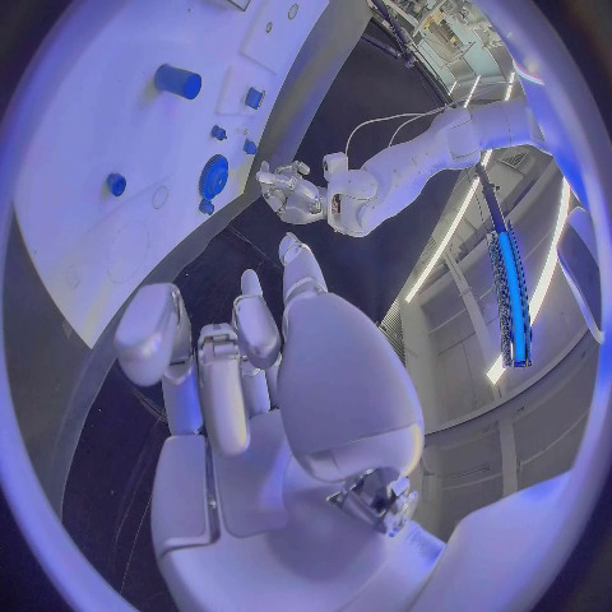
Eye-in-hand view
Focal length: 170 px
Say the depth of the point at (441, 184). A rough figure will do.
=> 0.91 meters.
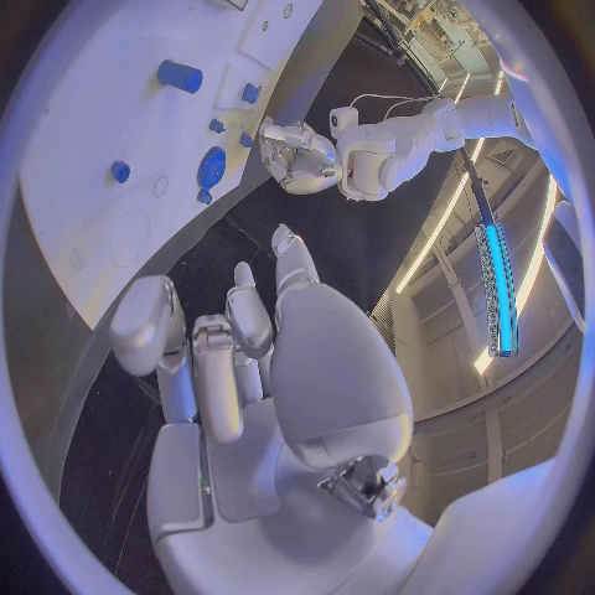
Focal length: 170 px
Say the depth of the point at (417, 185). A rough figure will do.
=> 0.92 meters.
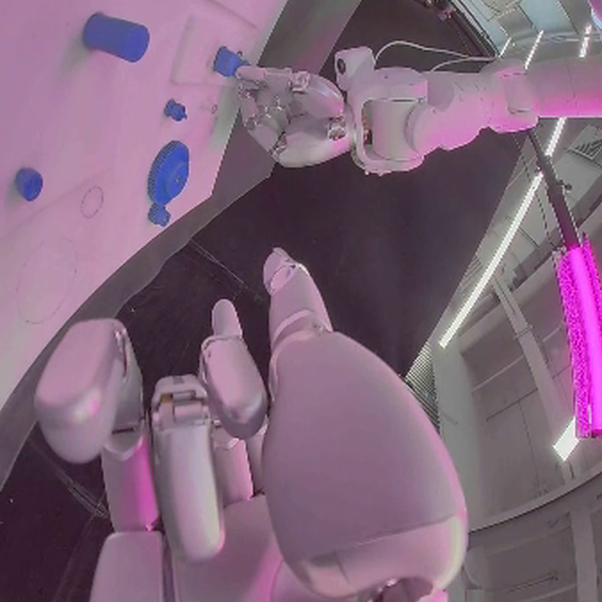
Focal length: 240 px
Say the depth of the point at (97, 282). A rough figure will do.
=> 0.20 meters.
